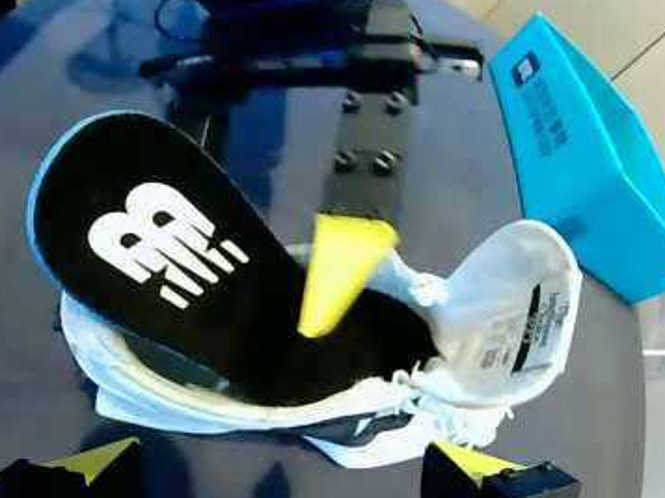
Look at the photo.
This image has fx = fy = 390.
nearest to cam (the surface at (207, 465)|the surface at (541, 301)) = surface at (541, 301)
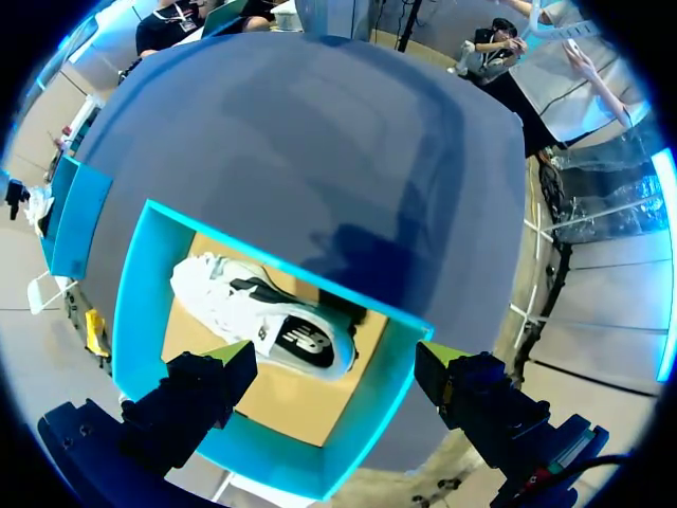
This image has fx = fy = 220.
nearest to cam (the surface at (240, 137)|the surface at (377, 420)) = surface at (377, 420)
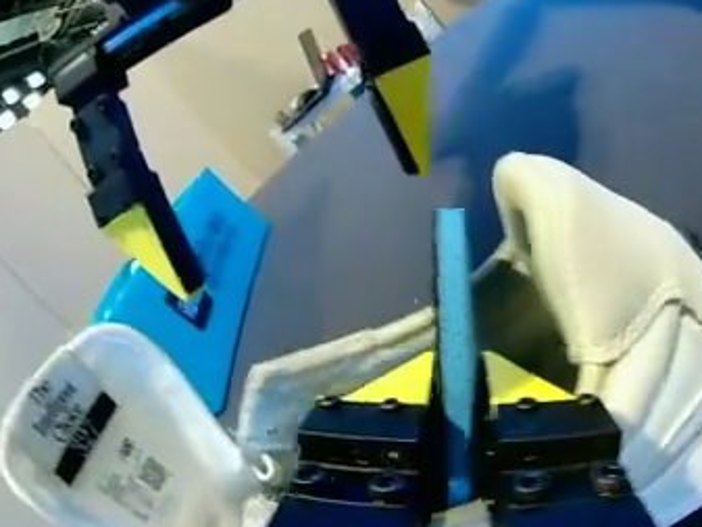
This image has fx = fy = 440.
nearest to cam (the surface at (648, 63)|the surface at (167, 121)) = surface at (648, 63)
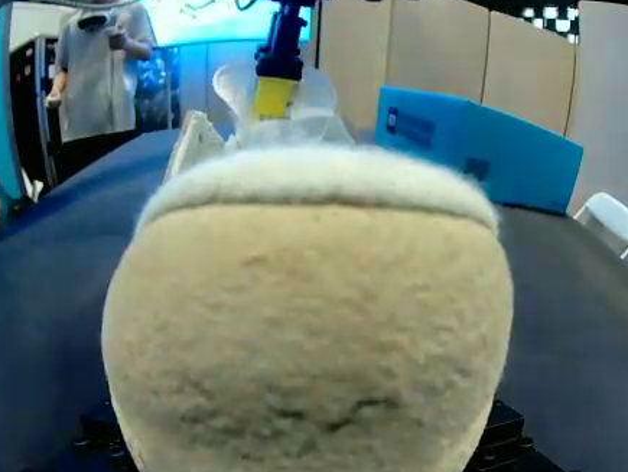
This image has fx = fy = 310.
nearest to cam (the surface at (491, 68)|the surface at (539, 240)) = surface at (539, 240)
